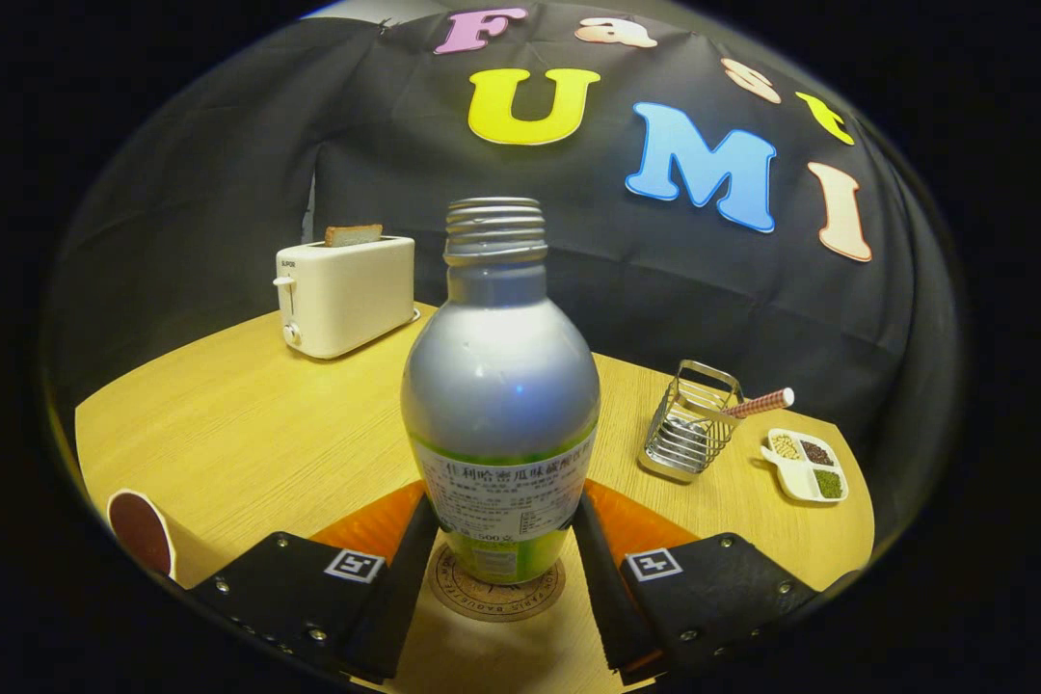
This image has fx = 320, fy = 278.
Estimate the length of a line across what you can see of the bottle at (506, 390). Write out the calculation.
Physical size ≈ 5.5 cm
Opposite edges: (401, 390), (599, 390)
Size in pixels = 599 − 401 = 198 px
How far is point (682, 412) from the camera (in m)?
0.279
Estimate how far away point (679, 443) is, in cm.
26.3
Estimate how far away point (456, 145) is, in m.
0.579
